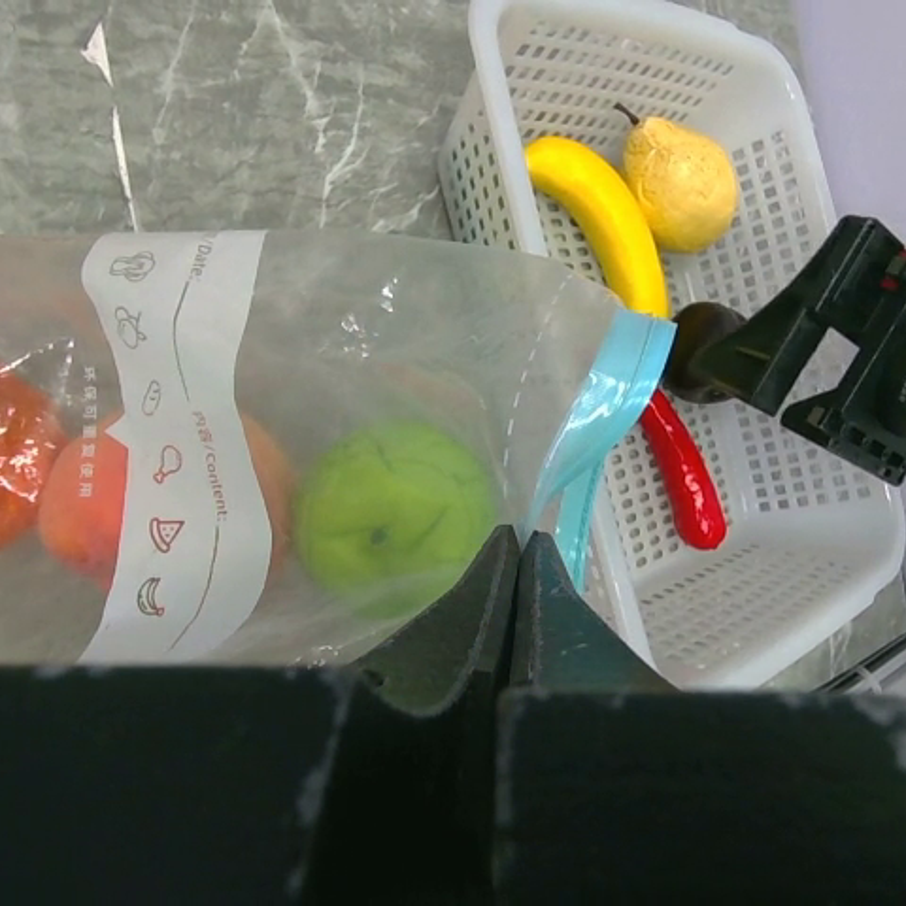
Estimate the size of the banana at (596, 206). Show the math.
Physical span ≈ 12.3 cm
Edge pixels: (546, 137), (669, 306)
Span in the image = √((669 - 546)² + (306 - 137)²) = 209 px
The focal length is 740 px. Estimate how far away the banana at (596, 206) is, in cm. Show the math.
Distance = focal length × physical span / span in the image = 740 × 12.3 / 209 = 43.6 cm
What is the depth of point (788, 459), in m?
0.511
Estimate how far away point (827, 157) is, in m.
0.735
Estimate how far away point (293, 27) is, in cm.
36.9
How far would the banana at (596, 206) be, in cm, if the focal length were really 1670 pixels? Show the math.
Distance = focal length × physical span / span in the image = 1670 × 12.3 / 209 = 98.3 cm
